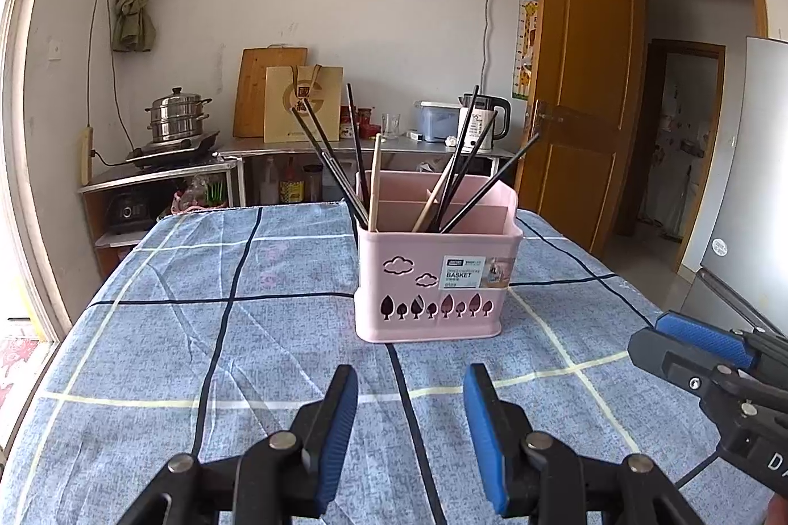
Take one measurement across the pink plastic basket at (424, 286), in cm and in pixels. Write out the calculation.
Actual size ≈ 13.8 cm
Edges: (359, 255), (513, 264)
Size in pixels = √((513 - 359)² + (264 - 255)²) = 154 px
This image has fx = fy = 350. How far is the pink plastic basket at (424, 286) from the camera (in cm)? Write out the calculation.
Depth = focal length × actual size / size in pixels = 350 × 13.8 / 154 = 31.4 cm
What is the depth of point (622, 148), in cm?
154.5
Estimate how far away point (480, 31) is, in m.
1.42
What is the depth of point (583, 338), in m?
0.34
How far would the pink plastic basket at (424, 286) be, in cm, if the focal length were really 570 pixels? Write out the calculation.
Depth = focal length × actual size / size in pixels = 570 × 13.8 / 154 = 51.1 cm
